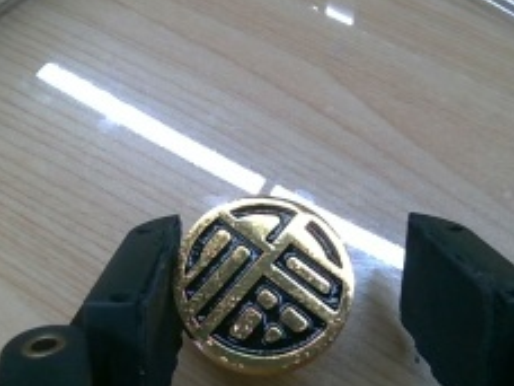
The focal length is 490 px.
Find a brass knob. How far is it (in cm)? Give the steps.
Pixel: (264, 278)
Edge pixels: (263, 199), (263, 373)
Size in pixels = 373 - 199 = 174 px
Physical size ≈ 3.1 cm
Distance = focal length × physical size / size in pixels = 490 × 3.1 / 174 = 8.7 cm
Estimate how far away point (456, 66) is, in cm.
14.5
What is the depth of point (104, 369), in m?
0.07
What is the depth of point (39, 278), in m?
0.12
